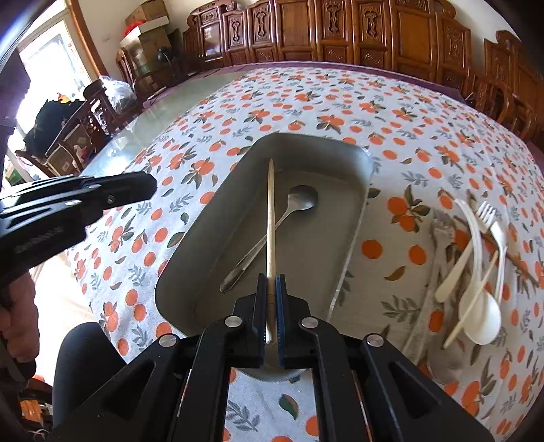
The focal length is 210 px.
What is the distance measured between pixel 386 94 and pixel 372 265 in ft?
1.39

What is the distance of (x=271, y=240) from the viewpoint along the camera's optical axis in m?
0.14

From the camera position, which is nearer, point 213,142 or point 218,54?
point 213,142

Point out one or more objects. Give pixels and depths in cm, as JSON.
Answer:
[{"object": "pale wooden chopstick", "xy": [271, 217], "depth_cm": 15.8}, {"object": "grey metal tray", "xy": [343, 234], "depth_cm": 19.1}, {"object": "metal spoon", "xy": [299, 201], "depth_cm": 21.0}, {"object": "grey fork", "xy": [442, 234], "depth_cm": 15.0}]

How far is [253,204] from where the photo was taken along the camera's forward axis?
0.23 metres

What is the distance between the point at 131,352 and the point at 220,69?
1.66 metres

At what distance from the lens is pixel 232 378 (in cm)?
13.9

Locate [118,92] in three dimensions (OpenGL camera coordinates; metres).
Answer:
(-1.277, 1.150, -1.112)

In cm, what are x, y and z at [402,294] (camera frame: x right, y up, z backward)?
(11.4, -5.6, -14.9)

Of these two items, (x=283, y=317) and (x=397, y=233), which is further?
(x=397, y=233)

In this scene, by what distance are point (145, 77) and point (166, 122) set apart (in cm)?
132.6

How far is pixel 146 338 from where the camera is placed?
0.17 m

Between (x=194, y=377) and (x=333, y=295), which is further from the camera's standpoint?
(x=333, y=295)

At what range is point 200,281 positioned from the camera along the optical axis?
0.597ft

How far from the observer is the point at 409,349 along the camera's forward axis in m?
0.12

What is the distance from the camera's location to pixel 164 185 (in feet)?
0.96

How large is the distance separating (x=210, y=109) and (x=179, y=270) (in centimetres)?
42.0

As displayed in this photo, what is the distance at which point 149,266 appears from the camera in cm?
21.4
